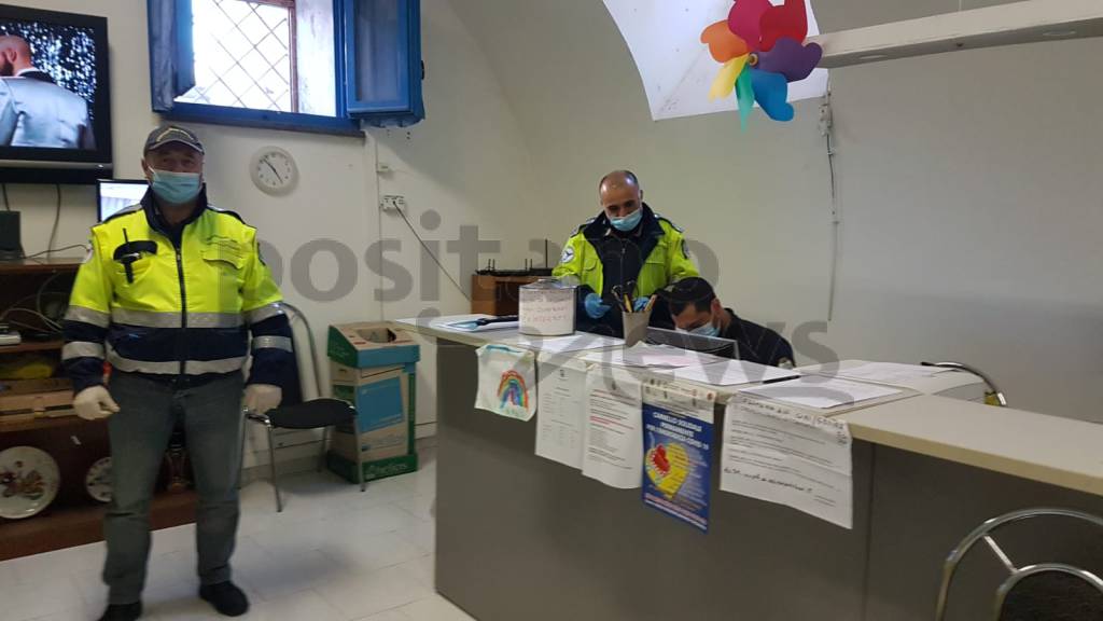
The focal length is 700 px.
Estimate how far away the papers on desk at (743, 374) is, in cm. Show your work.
Endpoints: (673, 377), (790, 369)
Actual size: about 26.0 cm
Size in pixels = sqrt((790 - 673)^2 + (377 - 369)^2) = 117 px
Depth = focal length * actual size / size in pixels = 700 * 26.0 / 117 = 155.6 cm
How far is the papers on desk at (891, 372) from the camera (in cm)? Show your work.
Endpoints: (838, 363), (939, 373)
Actual size: about 23.6 cm
Size in pixels = sqrt((939 - 838)^2 + (373 - 363)^2) = 101 px
Depth = focal length * actual size / size in pixels = 700 * 23.6 / 101 = 163.6 cm
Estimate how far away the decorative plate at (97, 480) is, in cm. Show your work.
Endpoints: (101, 457), (101, 503)
Actual size: about 19.4 cm
Size in pixels = 503 - 457 = 46 px
Depth = focal length * actual size / size in pixels = 700 * 19.4 / 46 = 295.2 cm
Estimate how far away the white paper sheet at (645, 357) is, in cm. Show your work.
Endpoints: (589, 352), (715, 361)
Actual size: about 31.6 cm
Size in pixels = sqrt((715 - 589)^2 + (361 - 352)^2) = 126 px
Depth = focal length * actual size / size in pixels = 700 * 31.6 / 126 = 175.6 cm
